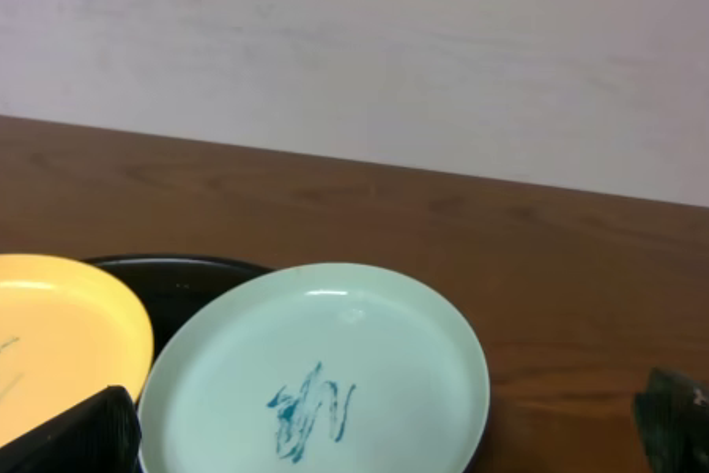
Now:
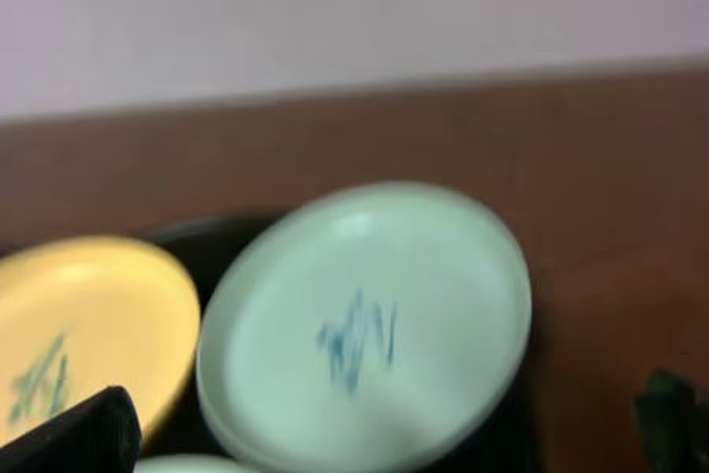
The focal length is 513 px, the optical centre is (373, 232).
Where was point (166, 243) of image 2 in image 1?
[124, 275]
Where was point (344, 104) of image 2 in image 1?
[331, 173]
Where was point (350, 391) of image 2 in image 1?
[293, 467]
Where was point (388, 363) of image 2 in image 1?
[336, 444]
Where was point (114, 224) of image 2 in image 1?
[76, 243]
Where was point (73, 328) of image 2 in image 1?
[10, 345]
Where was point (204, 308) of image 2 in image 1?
[158, 350]
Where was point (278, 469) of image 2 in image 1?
out of view
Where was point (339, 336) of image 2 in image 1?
[291, 406]
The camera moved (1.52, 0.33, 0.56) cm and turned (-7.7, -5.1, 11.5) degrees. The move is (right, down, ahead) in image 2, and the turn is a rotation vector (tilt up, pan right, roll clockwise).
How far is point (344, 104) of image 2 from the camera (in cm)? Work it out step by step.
In image 1: (331, 173)
Lens distortion: small
With the camera's turn undone = (331, 173) rotated by (7.7, 5.1, -11.5) degrees = (358, 108)
Shift in x = 358 − 344 = 14 px
Pixels from centre = 358 − 373 = -15 px
Depth = (focal length × move right − pixels from centre × move ahead) ÷ shift = (513 × 1.52 − (-15) × 0.56) ÷ 14 = (779.76 − (-8.4)) ÷ 14 = 788.16 ÷ 14 = 56.3 cm
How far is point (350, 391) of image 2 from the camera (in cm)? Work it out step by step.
In image 1: (293, 467)
Lens distortion: small
With the camera's turn undone = (293, 467) rotated by (7.7, 5.1, -11.5) degrees = (381, 393)
Shift in x = 381 − 350 = 31 px
Pixels from centre = 381 − 373 = 8 px
Depth = (focal length × move right − pixels from centre × move ahead) ÷ shift = (513 × 1.52 − 8 × 0.56) ÷ 31 = (779.76 − 4.48) ÷ 31 = 775.28 ÷ 31 = 25.0 cm
